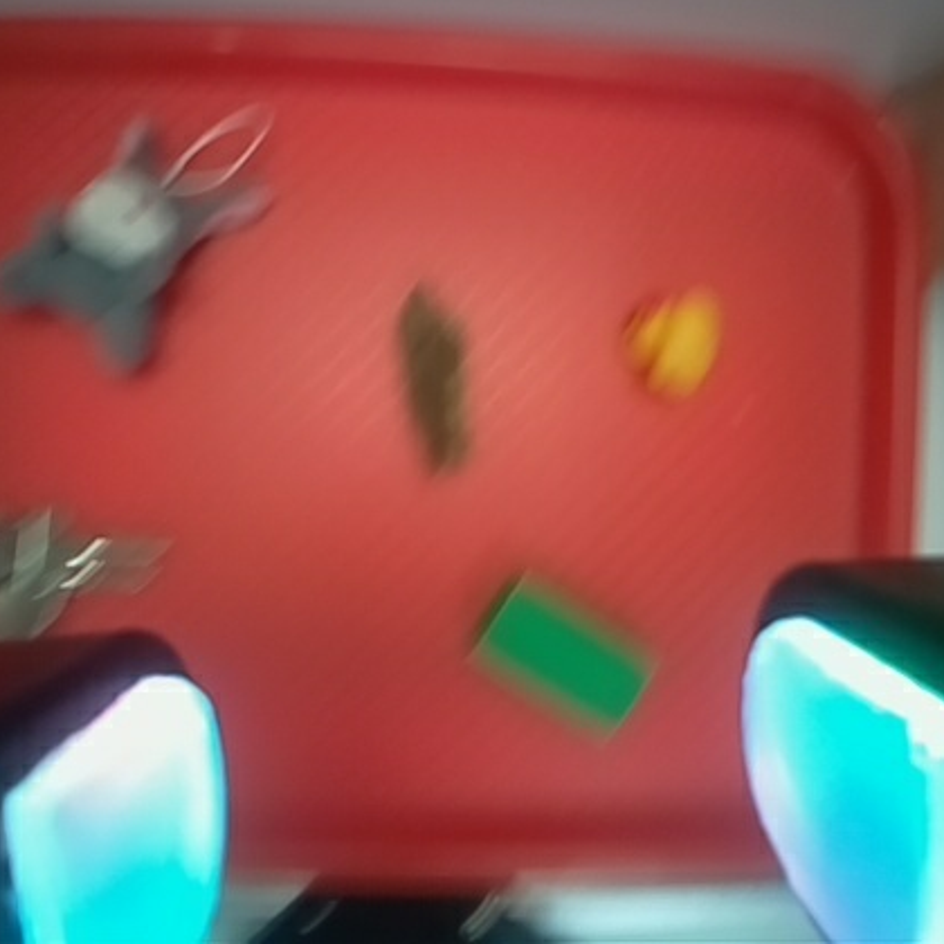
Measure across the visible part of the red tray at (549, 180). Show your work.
True size ~ 30.6 cm
Edges: (338, 875), (389, 31)
Size in pixels = sqrt((389 - 338)**2 + (875 - 31)**2) = 846 px
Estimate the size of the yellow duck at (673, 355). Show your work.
True size ~ 3.7 cm
Edges: (673, 297), (673, 396)
Size in pixels = 396 - 297 = 99 px
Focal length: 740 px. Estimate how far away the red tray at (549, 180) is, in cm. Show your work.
Distance = focal length * true size / size in pixels = 740 * 30.6 / 846 = 26.8 cm
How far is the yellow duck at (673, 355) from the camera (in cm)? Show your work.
Distance = focal length * true size / size in pixels = 740 * 3.7 / 99 = 27.7 cm
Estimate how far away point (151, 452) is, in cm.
26.4
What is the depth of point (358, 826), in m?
0.266
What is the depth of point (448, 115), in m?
0.276
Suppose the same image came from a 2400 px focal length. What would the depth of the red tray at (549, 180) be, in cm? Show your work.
Distance = focal length * true size / size in pixels = 2400 * 30.6 / 846 = 86.8 cm
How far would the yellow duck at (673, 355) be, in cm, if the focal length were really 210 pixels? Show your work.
Distance = focal length * true size / size in pixels = 210 * 3.7 / 99 = 7.8 cm
